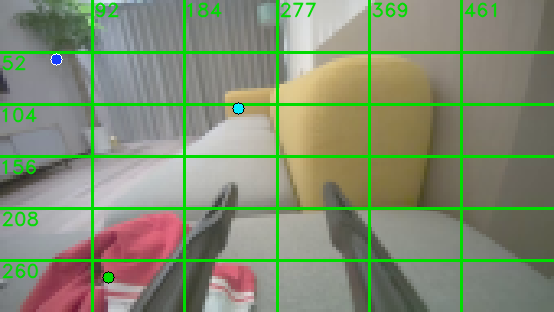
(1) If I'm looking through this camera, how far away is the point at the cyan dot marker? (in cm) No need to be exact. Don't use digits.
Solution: two hundred seventy-six centimetres
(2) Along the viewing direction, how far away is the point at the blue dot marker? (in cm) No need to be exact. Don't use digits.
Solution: two hundred fifty-two centimetres
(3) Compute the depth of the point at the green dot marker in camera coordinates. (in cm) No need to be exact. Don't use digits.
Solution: twenty centimetres
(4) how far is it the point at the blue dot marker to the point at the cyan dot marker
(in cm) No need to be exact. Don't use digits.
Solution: two hundred thirty-six centimetres
